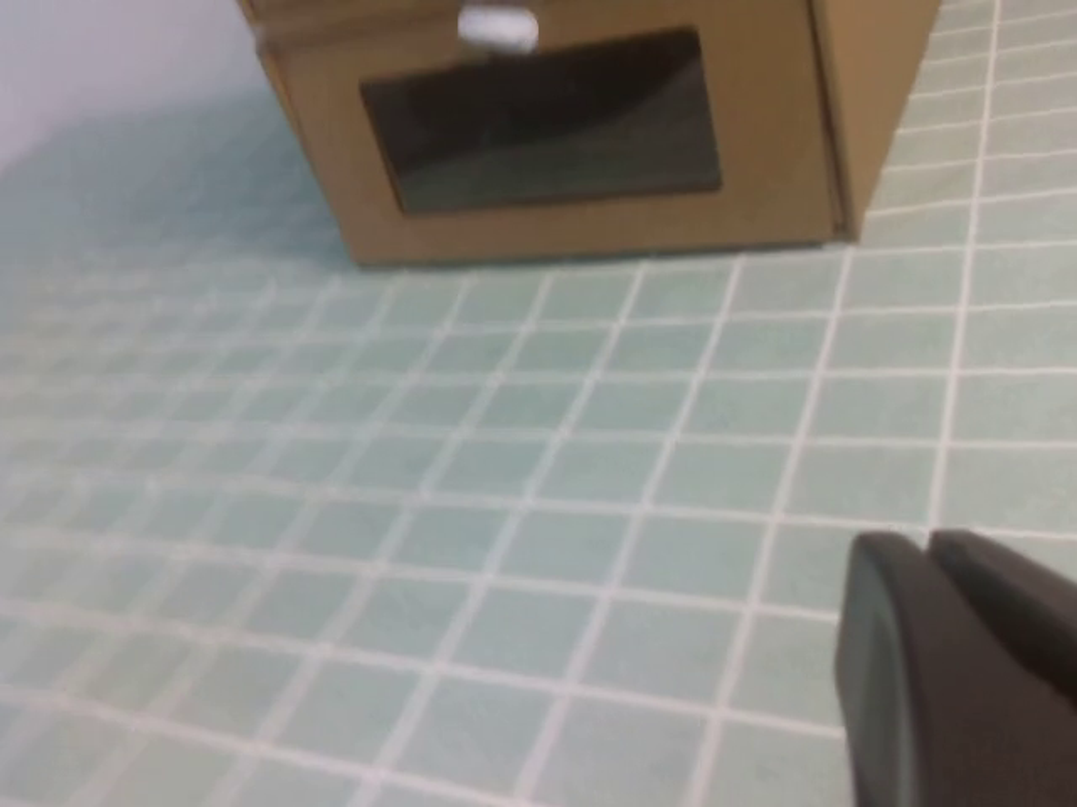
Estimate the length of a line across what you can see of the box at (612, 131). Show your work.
Actual span ~ 29.7 cm
Endpoints: (297, 131), (892, 131)
Apparent span = 892 - 297 = 595 px
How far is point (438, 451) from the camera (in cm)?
42.8
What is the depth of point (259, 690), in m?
0.350
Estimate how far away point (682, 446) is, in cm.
38.3
